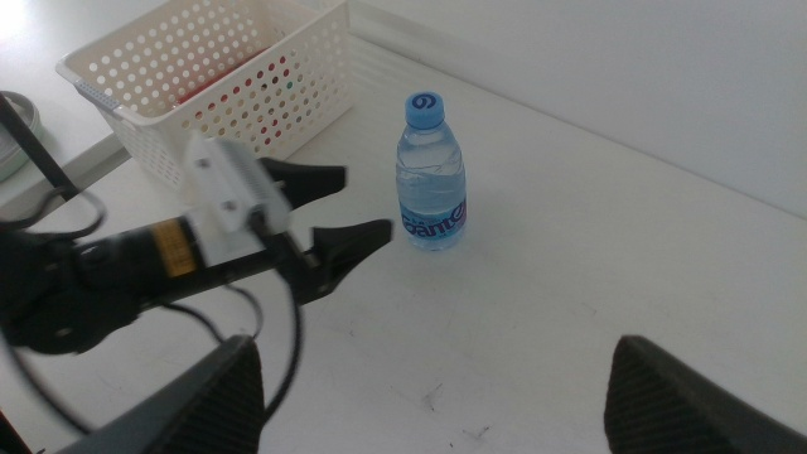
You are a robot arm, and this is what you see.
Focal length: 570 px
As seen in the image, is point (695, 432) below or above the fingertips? Below.
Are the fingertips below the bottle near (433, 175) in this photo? Yes.
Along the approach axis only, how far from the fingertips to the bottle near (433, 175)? Roughly 0.377 m.
